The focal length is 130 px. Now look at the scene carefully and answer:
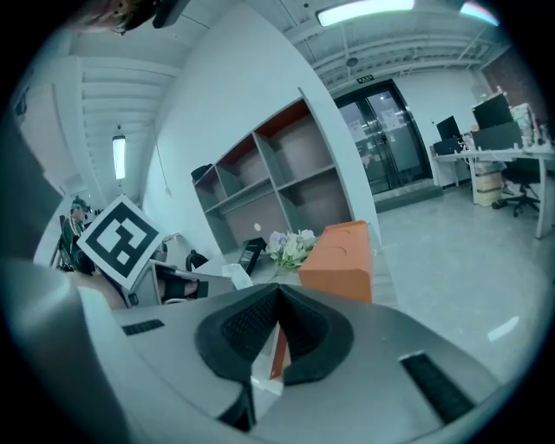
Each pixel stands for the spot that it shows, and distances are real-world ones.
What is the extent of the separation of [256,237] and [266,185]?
362 mm

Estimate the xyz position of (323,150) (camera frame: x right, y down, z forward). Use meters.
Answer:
(0.191, -0.293, 0.509)

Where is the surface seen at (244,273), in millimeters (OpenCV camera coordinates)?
(-52, 85, 186)

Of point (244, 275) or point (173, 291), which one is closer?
point (173, 291)

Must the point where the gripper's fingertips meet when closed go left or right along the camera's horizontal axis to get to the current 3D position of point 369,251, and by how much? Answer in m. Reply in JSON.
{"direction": "right", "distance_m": 0.204}

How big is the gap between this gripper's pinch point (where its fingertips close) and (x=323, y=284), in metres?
0.183

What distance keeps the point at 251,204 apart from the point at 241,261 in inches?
14.81

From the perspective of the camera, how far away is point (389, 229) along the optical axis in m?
1.601

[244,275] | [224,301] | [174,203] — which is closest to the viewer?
[224,301]

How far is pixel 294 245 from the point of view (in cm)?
42.1

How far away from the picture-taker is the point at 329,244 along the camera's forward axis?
12.78 inches

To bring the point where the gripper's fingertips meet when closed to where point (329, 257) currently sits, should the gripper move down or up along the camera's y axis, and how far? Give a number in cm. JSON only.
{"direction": "down", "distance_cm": 3.1}

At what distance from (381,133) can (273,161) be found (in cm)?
304.7

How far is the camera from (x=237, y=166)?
0.749 meters

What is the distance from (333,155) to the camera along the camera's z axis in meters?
0.395

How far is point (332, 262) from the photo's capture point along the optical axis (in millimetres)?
242

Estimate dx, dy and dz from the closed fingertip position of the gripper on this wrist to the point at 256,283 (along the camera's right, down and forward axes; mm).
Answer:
(-70, 167, 303)

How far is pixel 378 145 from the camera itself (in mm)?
2143

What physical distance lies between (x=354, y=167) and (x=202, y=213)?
1202 millimetres

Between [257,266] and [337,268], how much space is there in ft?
1.297

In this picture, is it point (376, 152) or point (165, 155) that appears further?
point (376, 152)

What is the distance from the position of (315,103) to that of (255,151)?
382 millimetres

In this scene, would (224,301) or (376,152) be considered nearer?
(224,301)

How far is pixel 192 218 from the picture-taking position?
4.030ft

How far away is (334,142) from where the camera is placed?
47.5cm

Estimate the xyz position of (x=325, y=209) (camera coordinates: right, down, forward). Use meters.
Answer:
(0.218, -0.041, 0.585)

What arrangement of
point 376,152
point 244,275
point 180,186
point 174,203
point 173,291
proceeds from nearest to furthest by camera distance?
point 173,291, point 244,275, point 180,186, point 174,203, point 376,152
